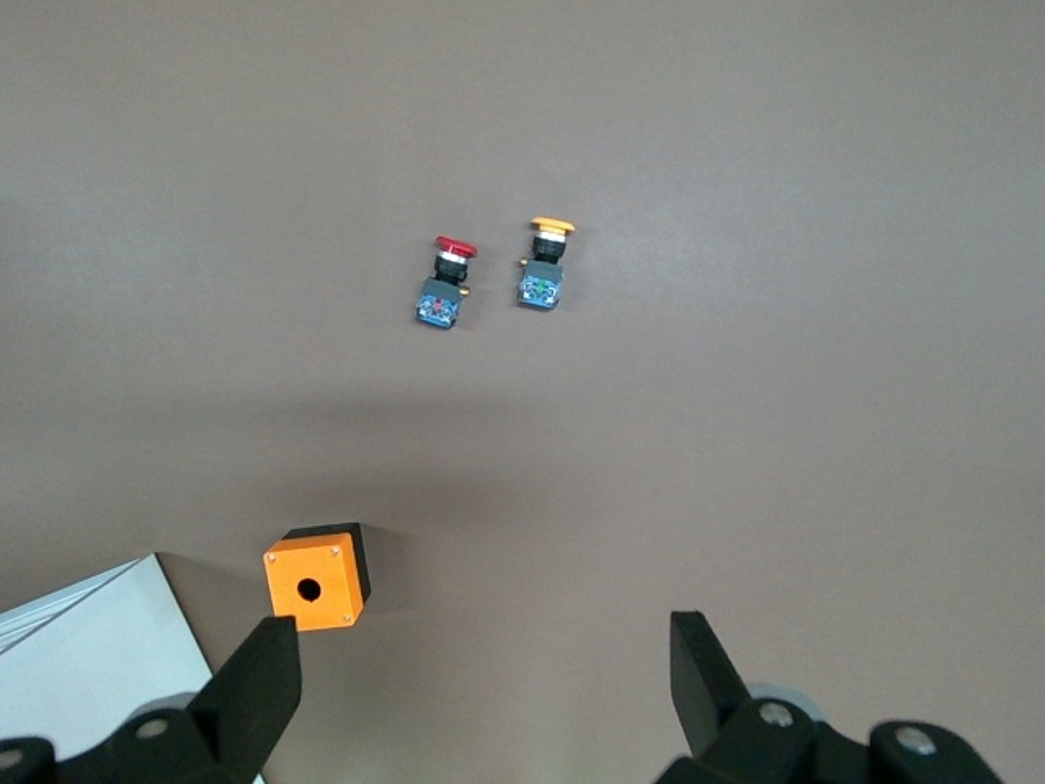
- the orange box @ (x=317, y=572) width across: 8.7 cm.
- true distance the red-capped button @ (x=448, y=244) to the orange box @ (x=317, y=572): 31.6 cm.
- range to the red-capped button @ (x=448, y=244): 55.8 cm.
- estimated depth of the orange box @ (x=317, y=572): 56.7 cm.
